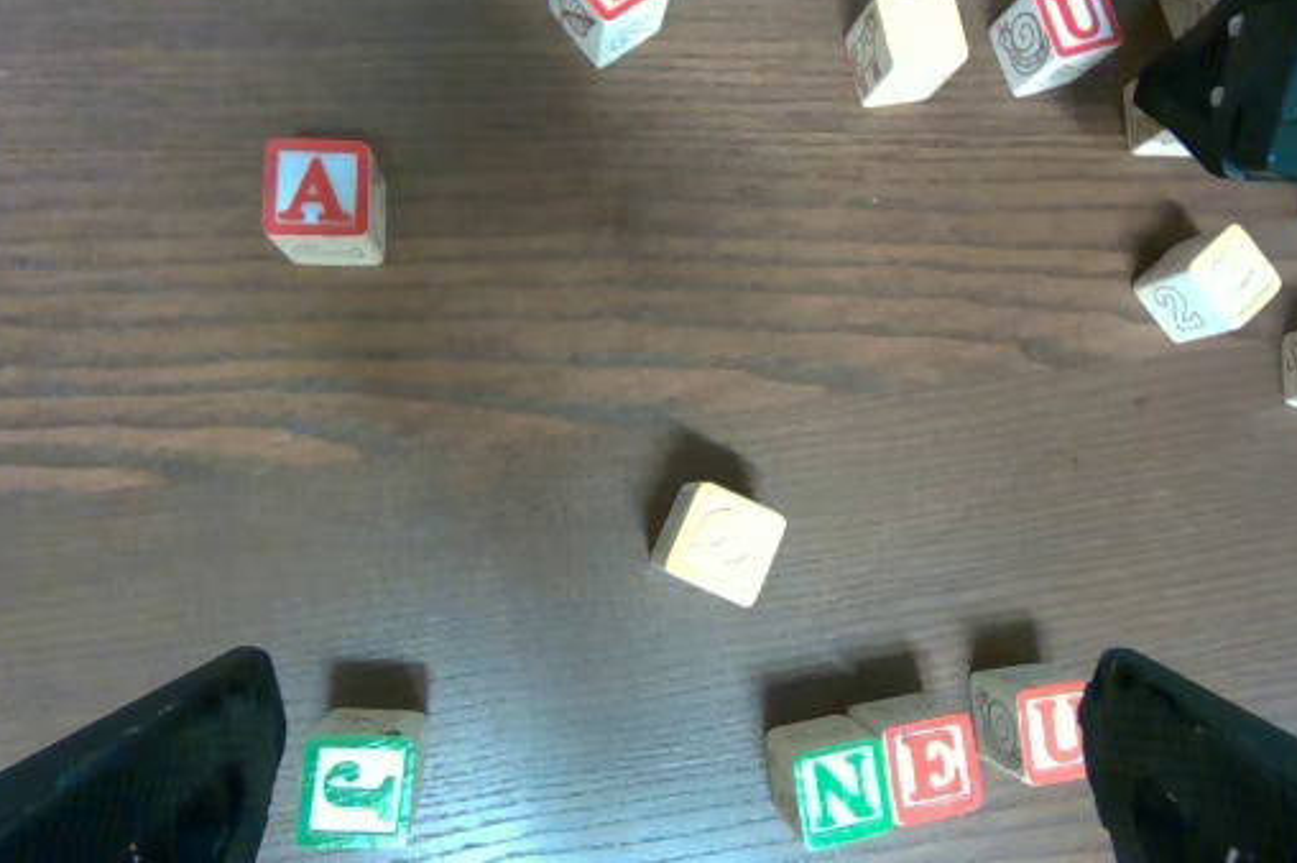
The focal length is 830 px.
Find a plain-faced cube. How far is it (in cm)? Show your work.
Position in the image: (1211, 284)
Opposite edges: (1177, 246), (1240, 326)
Apparent span = sqrt((1240 - 1177)^2 + (326 - 246)^2) = 102 px
Actual span ≈ 3.7 cm
Distance from the camera = focal length * actual span / apparent span = 830 * 3.7 / 102 = 30.1 cm
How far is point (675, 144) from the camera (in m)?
0.30
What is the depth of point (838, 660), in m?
0.29
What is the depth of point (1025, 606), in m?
0.30
